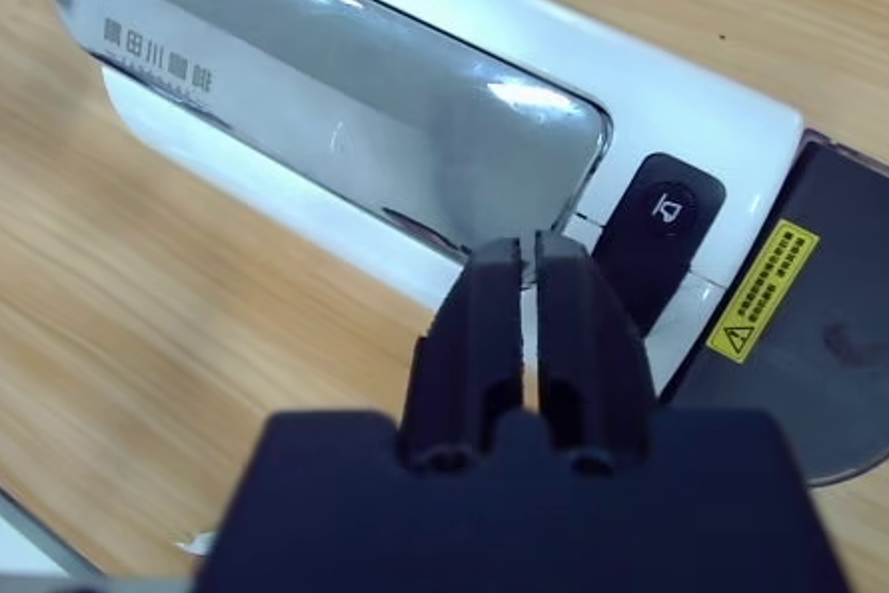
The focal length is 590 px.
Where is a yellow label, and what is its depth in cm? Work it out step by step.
Location: (768, 282)
Edges: (724, 354), (800, 227)
Span in the image = √((800 - 724)² + (354 - 227)²) = 148 px
Physical span ≈ 4.5 cm
Depth = focal length × physical span / span in the image = 590 × 4.5 / 148 = 17.9 cm
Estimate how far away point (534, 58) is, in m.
0.148
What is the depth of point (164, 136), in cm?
18.4
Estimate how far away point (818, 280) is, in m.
0.178
